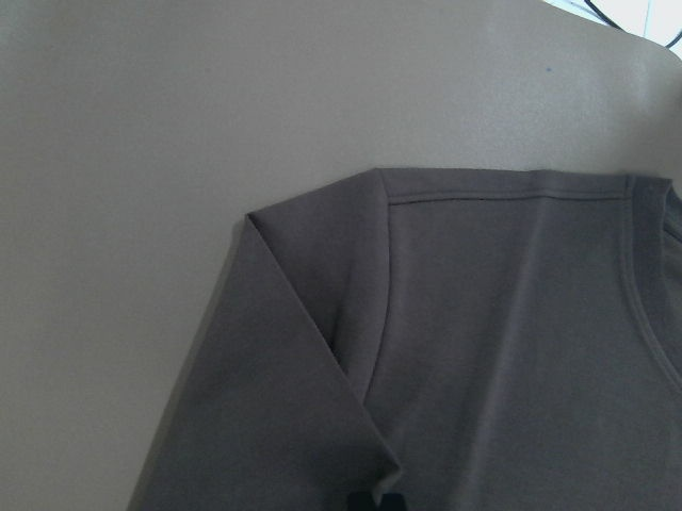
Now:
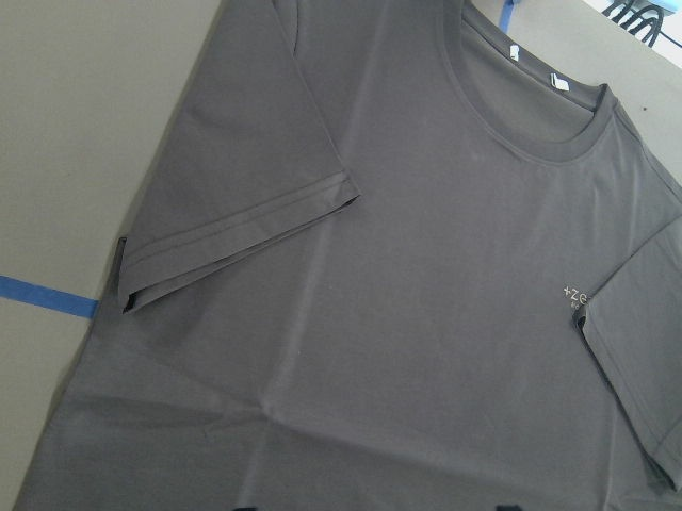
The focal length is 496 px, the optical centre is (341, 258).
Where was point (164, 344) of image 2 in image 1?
out of view
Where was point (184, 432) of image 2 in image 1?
out of view
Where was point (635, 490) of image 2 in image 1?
out of view
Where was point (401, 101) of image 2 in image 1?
[560, 394]
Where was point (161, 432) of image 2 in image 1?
out of view
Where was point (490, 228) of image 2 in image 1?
out of view
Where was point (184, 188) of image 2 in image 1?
out of view
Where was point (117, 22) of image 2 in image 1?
[113, 332]
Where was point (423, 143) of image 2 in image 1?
[599, 464]
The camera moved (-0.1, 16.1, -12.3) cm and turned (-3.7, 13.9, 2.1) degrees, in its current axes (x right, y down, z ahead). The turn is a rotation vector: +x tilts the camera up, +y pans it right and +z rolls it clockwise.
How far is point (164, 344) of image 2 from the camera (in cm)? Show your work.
Match in image 1: out of view, so can't triangulate
Depth: about 27.2 cm
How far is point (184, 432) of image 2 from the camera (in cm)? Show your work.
Match in image 1: out of view, so can't triangulate
Depth: about 26.9 cm
